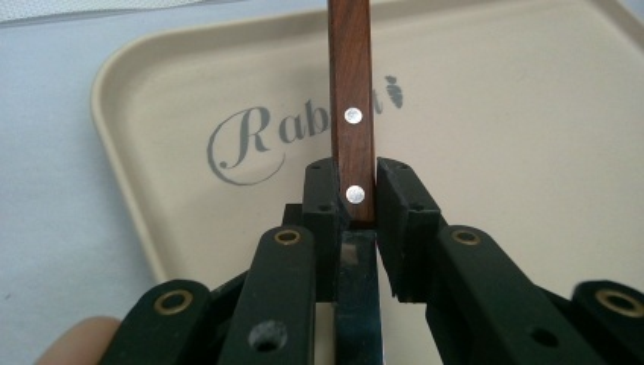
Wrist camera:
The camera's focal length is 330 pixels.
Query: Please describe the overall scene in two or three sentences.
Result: A black gripper is positioned around an upright utensil that has a brown handle with two silver rivets. Behind it, a beige tray with rounded corners and grey lettering rests on a pale surface. Part of what appears to be a fingertip is visible at the lower left.
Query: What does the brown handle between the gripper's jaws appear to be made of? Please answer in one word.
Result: Wood
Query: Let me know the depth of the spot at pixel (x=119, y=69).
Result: 0.117 m
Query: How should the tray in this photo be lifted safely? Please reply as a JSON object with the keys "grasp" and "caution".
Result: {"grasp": "Hold the raised rim on opposite sides.", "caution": "Keep it level and clear the utensil and gripper from above it first."}
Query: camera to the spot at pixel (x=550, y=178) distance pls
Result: 0.173 m
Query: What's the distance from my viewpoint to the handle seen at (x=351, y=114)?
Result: 0.099 m
